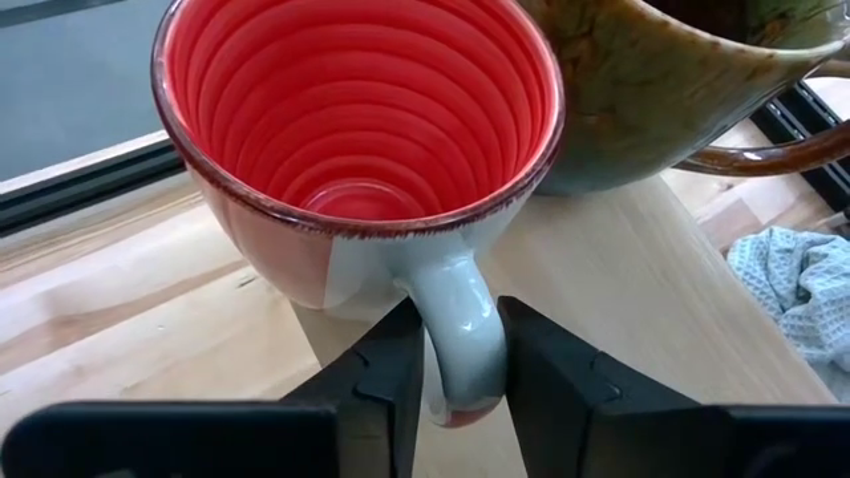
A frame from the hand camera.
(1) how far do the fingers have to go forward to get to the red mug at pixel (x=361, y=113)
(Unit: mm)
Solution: approximately 48 millimetres
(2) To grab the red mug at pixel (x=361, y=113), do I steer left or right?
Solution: left
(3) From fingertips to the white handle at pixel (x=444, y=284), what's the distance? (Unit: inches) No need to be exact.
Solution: approximately 1 inch
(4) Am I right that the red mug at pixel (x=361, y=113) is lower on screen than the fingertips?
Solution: no
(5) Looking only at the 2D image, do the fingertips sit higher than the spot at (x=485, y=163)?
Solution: no
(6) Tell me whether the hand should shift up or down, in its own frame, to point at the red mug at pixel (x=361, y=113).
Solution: up
